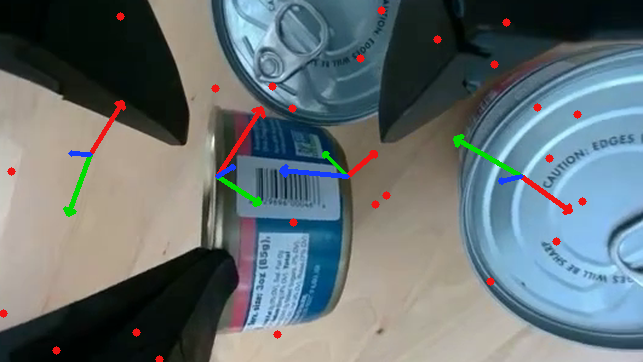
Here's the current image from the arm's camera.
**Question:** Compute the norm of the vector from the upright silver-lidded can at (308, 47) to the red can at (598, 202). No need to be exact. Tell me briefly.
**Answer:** I'd say 106 mm.

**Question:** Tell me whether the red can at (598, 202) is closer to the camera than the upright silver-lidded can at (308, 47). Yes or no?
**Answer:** Yes

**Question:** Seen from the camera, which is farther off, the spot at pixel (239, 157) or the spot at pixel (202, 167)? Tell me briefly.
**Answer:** It would be the spot at pixel (202, 167).

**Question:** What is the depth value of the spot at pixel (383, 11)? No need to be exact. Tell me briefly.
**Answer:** Roughly 135 mm.

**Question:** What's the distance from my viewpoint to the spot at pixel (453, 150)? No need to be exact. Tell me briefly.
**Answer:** Estimated at 171 mm.

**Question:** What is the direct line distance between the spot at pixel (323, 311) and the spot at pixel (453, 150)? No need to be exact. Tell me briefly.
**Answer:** approx 89 mm

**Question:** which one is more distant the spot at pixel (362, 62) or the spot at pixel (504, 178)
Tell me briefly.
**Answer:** The spot at pixel (362, 62).

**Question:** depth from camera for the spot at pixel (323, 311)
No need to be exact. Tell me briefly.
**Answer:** I'd say 135 mm.

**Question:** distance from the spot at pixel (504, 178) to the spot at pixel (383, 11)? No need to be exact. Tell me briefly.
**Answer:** It comes to 69 mm.

